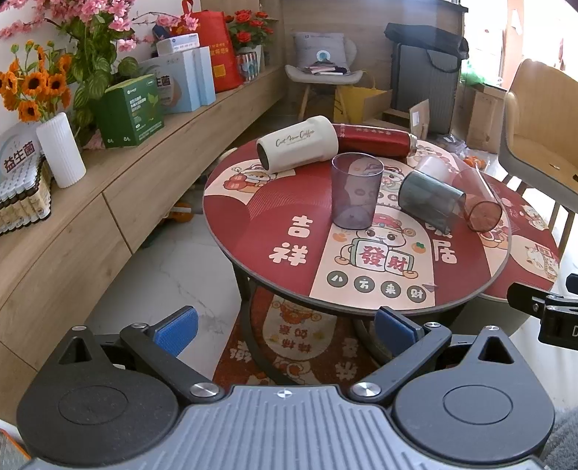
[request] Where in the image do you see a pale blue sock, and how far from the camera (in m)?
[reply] Not visible
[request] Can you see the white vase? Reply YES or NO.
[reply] YES
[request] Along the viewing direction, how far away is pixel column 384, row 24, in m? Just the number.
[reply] 1.421
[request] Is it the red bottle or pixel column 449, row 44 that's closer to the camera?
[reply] red bottle
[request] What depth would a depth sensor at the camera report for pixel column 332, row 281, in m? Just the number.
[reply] 0.311
